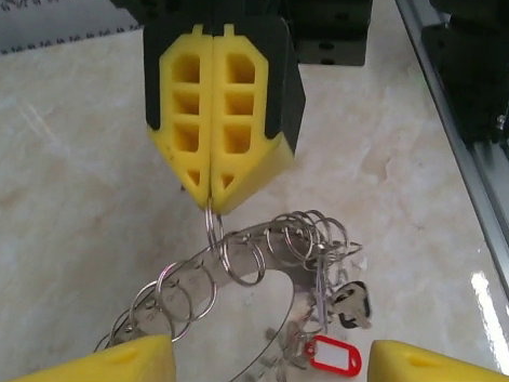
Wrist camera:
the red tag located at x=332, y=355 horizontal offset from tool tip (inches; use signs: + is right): 1.7
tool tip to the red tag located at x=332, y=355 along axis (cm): 14.8
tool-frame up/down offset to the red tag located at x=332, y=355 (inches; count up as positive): -5.9
